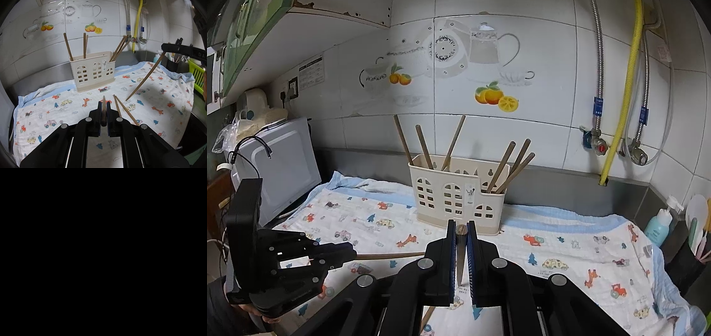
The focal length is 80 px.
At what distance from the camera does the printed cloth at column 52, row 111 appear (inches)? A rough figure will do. 10 inches
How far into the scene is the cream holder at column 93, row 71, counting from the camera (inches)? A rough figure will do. 12 inches
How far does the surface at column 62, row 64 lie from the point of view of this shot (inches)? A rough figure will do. 13 inches
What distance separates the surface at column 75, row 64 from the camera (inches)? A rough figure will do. 11 inches
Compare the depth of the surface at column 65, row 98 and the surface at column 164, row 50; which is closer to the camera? the surface at column 164, row 50
